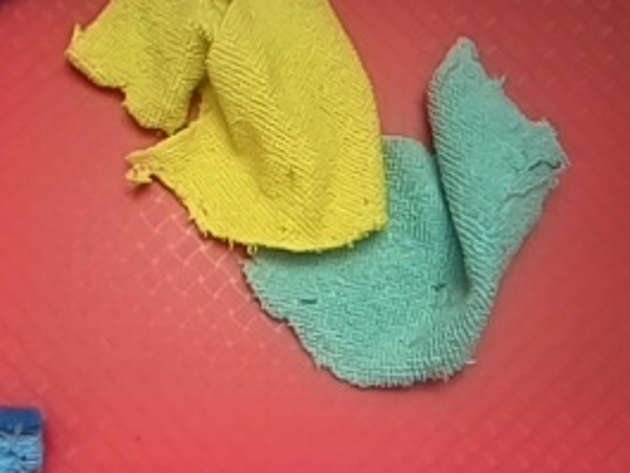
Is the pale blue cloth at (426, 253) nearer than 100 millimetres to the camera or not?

No.

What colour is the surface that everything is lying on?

Pinkish red

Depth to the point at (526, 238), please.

319 millimetres.

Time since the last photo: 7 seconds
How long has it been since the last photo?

It has been 7 seconds since the last photo.

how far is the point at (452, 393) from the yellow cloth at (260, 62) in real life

141 millimetres.

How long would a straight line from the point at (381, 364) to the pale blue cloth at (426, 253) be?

44 millimetres.

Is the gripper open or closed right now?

I can't tell, because the gripper's fingers aren't clearly visible in this photo.

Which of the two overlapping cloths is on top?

The yellow one

